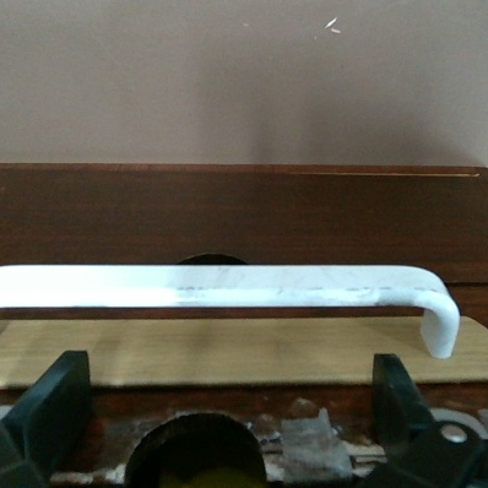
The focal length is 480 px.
finger alignment to the handle @ <198, 286>:
0.010 m to the left, 0.037 m up
measured depth of the handle @ <198, 286>:
0.146 m
